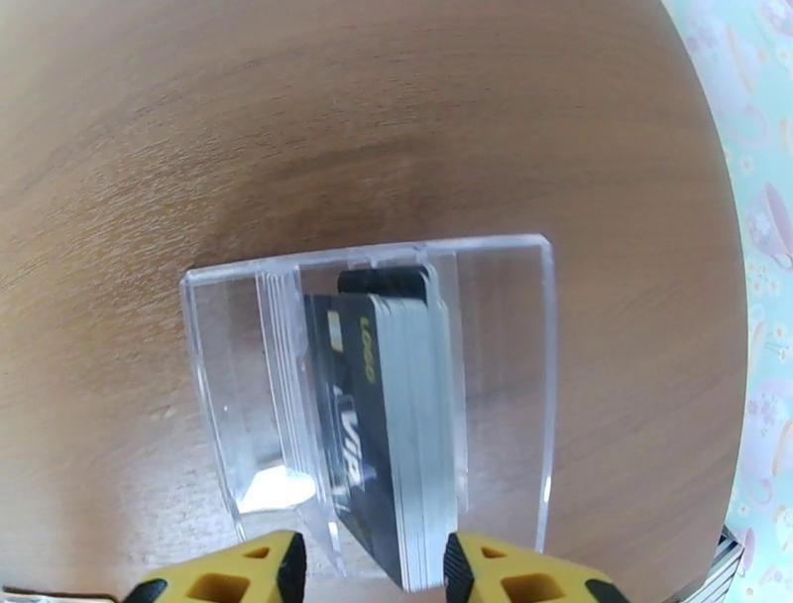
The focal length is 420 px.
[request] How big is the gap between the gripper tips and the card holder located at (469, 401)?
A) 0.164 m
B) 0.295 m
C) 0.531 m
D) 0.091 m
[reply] D
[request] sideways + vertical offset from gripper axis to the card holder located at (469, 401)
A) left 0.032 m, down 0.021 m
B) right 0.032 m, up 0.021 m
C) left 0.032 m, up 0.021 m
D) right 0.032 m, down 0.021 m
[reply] D
